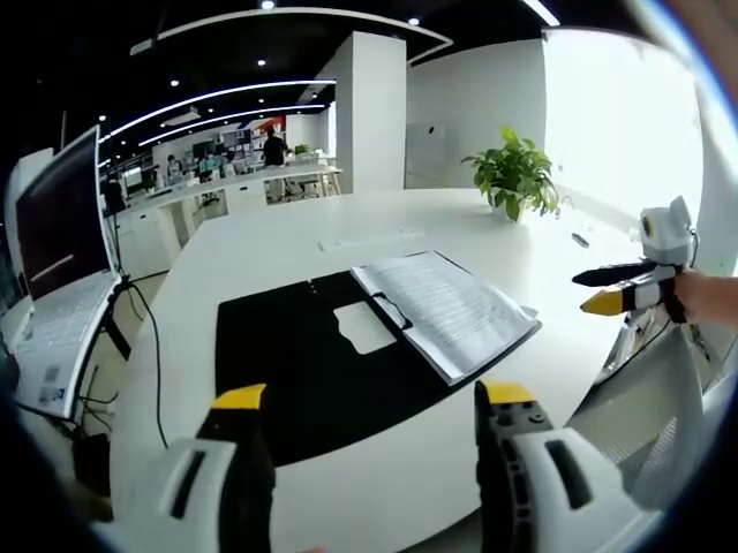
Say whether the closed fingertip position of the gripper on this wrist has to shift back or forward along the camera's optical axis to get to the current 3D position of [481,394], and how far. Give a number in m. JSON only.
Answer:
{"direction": "back", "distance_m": 0.028}

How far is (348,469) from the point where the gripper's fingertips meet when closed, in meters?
0.143

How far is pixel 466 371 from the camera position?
0.266 metres

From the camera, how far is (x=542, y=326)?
337 mm

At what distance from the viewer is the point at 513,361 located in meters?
0.284

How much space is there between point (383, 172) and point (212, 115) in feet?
17.512

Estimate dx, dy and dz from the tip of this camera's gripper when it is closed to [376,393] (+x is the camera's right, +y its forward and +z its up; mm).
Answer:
(2, 141, -77)

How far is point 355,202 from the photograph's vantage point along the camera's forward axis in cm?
100.6

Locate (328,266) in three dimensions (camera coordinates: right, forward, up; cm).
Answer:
(-9.4, 51.7, 2.0)

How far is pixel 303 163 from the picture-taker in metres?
3.877

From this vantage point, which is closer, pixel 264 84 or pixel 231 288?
pixel 231 288

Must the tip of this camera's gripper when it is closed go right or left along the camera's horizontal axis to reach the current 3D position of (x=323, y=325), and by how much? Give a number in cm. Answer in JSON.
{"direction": "left", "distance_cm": 7.6}

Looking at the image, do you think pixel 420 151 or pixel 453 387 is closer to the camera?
pixel 453 387

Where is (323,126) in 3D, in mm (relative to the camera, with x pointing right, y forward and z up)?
(-1344, 5723, 4163)

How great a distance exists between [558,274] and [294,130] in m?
6.826

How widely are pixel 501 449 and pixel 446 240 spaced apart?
641mm

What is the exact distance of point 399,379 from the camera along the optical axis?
0.273 meters

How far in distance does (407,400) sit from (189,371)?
302 mm

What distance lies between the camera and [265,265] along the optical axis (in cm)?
52.2

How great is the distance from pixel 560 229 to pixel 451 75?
10.108ft

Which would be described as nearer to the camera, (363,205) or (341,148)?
(363,205)

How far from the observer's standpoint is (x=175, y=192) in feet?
7.229

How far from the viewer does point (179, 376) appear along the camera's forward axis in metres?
0.245

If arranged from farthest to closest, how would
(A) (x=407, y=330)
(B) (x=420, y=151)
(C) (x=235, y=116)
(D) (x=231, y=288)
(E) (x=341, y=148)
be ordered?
(C) (x=235, y=116), (B) (x=420, y=151), (E) (x=341, y=148), (D) (x=231, y=288), (A) (x=407, y=330)

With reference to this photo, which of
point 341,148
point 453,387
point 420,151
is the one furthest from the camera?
point 420,151

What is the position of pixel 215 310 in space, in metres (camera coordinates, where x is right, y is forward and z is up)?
(-0.290, 0.378, -0.064)

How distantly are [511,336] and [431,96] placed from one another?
12.574ft
